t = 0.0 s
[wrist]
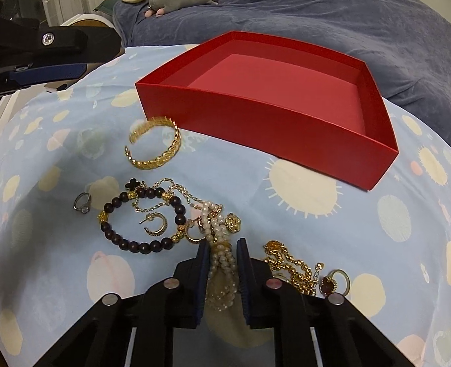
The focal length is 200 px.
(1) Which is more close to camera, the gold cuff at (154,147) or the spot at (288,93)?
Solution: Closer: the gold cuff at (154,147)
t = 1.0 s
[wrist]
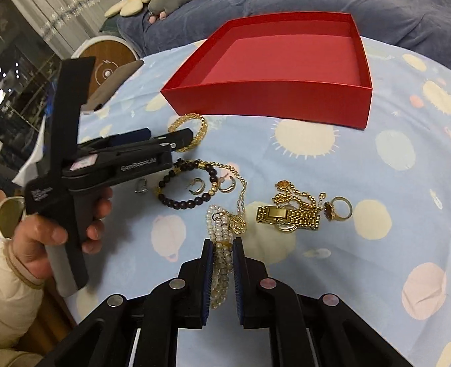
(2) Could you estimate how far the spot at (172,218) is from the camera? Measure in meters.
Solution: Its depth is about 0.194 meters.
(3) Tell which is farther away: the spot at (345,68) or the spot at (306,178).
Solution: The spot at (345,68) is the more distant one.
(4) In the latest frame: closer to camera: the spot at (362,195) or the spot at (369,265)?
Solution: The nearer one is the spot at (369,265).
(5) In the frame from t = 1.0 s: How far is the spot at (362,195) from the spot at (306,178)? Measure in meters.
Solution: Roughly 0.052 meters in a straight line.
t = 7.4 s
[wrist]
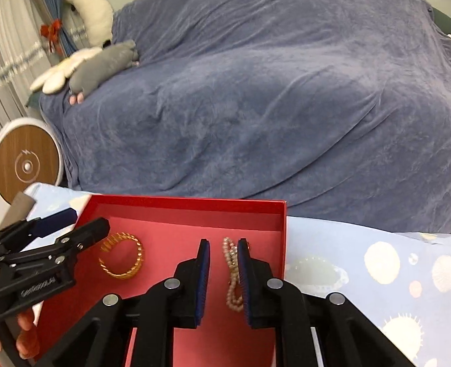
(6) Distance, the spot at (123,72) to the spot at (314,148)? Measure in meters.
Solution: Around 1.003 meters.
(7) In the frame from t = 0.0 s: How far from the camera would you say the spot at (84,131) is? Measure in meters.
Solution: Roughly 0.210 meters.
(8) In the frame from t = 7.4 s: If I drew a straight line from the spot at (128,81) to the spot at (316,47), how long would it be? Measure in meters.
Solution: The distance is about 0.776 meters.
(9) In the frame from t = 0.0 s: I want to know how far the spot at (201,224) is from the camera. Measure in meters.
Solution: It's roughly 0.135 meters from the lens.
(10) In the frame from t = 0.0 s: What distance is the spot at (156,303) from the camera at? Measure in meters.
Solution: 0.063 meters or so.
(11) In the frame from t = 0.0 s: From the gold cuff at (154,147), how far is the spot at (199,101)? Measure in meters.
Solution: Roughly 0.062 meters.
